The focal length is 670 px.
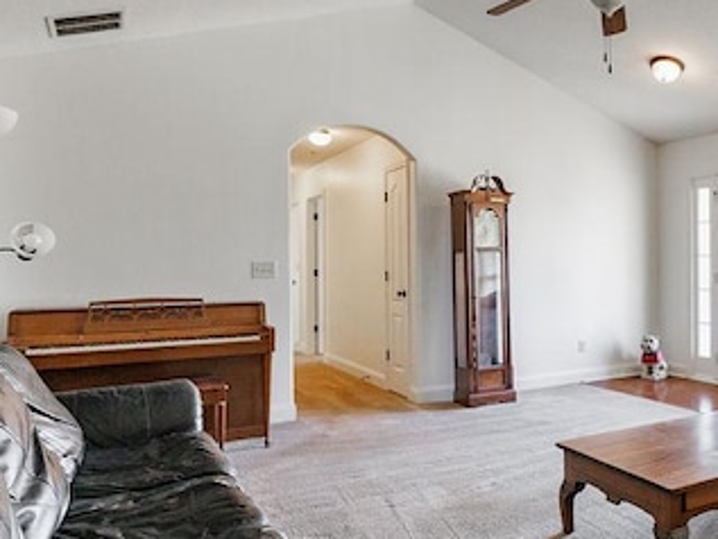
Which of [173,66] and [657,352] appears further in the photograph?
[657,352]

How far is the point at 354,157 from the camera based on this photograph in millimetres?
7470

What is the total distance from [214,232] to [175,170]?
1.60 feet

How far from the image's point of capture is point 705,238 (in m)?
6.01

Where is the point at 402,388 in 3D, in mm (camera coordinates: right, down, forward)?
(416, 1043, 6005)

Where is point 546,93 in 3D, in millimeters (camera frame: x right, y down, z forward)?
(1757, -1639, 6039)

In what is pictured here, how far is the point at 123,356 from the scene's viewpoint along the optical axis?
4.36 metres

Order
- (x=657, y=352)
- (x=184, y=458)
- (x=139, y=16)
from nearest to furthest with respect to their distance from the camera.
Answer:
(x=184, y=458) < (x=139, y=16) < (x=657, y=352)

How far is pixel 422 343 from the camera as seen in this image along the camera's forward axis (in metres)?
5.69

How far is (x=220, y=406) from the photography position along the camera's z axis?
419 cm

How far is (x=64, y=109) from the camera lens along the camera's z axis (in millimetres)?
4869

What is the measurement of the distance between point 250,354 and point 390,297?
1.93 meters

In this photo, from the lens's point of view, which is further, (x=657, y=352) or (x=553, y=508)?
(x=657, y=352)

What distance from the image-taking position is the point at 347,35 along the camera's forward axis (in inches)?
213

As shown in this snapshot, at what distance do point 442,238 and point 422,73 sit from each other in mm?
1390

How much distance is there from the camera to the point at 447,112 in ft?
18.7

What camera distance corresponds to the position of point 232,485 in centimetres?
236

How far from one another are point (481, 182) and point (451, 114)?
662mm

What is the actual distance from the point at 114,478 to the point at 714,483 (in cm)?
211

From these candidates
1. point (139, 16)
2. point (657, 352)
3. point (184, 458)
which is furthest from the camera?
point (657, 352)

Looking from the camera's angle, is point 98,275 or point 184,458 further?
point 98,275

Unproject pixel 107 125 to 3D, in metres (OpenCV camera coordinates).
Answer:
(-1.60, -0.96, 4.94)

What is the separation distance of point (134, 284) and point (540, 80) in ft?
12.4
